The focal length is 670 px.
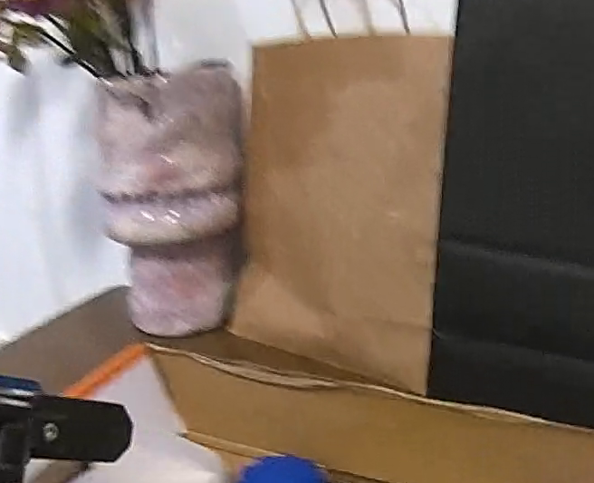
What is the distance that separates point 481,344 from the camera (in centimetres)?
43.9

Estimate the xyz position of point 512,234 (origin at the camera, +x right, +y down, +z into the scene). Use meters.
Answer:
(0.135, -0.007, 0.412)

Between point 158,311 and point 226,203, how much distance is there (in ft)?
0.39

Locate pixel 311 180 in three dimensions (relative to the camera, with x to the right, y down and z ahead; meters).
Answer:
(0.010, -0.049, 0.544)

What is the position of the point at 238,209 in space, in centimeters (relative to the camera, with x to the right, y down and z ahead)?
(-5.4, -3.0, 61.6)

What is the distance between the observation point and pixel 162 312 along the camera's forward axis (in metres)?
0.62

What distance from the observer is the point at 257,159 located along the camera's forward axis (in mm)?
595

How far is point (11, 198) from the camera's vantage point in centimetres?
92.2

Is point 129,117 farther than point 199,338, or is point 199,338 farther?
point 199,338

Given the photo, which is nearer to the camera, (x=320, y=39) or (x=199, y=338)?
(x=320, y=39)

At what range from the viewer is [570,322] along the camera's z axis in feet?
1.31

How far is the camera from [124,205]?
586 millimetres

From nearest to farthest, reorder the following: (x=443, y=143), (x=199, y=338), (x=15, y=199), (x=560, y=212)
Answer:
(x=560, y=212) → (x=443, y=143) → (x=199, y=338) → (x=15, y=199)

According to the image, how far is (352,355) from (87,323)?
30.4cm

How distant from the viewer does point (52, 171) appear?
849mm

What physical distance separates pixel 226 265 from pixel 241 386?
0.745 feet

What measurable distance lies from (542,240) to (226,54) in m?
0.37

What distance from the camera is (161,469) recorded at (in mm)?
359

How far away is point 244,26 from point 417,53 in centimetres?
21.1

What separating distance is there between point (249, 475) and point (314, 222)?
0.23 metres

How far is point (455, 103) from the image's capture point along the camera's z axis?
41.6 cm

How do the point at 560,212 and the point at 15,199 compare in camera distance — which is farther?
the point at 15,199

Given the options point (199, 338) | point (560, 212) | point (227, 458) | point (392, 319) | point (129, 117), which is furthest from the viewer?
point (199, 338)
